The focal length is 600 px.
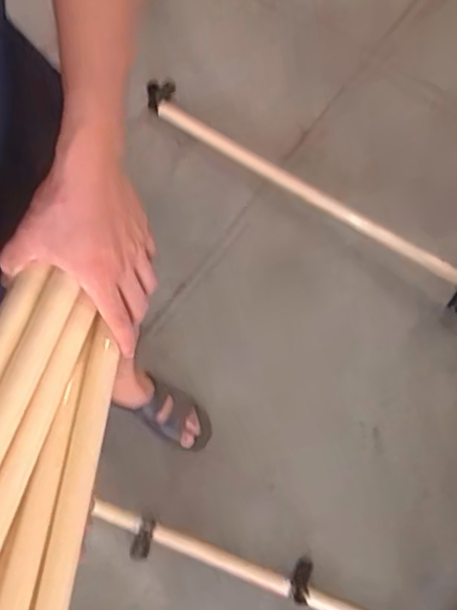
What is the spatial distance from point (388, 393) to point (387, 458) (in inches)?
5.53

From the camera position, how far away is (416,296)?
4.513 feet

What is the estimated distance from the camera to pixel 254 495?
1.223 m

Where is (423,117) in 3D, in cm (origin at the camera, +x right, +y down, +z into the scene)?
(52.7, -50.0, 174.8)

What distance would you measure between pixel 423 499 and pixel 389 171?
2.815 feet

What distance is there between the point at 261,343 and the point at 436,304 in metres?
0.395

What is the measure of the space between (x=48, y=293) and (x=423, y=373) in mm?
1013

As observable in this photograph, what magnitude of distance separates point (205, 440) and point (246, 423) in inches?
3.76

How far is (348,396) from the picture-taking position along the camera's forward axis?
1.304 meters

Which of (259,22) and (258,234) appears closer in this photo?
(258,234)

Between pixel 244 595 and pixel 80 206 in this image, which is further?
pixel 244 595

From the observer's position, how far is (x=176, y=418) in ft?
4.005

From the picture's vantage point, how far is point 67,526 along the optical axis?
0.485 meters

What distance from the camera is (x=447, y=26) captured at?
1910 millimetres

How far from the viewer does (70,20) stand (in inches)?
18.50

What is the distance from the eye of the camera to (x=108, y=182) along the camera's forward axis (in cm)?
50.3

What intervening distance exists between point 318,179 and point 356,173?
0.387 feet

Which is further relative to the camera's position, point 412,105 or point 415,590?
point 412,105

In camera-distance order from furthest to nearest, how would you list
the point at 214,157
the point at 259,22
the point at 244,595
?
the point at 259,22, the point at 214,157, the point at 244,595

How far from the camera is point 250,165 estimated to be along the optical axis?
1.517 metres

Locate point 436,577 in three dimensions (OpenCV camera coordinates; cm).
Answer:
(42.0, 55.3, 118.6)

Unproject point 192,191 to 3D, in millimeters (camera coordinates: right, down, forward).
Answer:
(-89, -260, 1454)

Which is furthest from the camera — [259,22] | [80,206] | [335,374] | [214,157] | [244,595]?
[259,22]
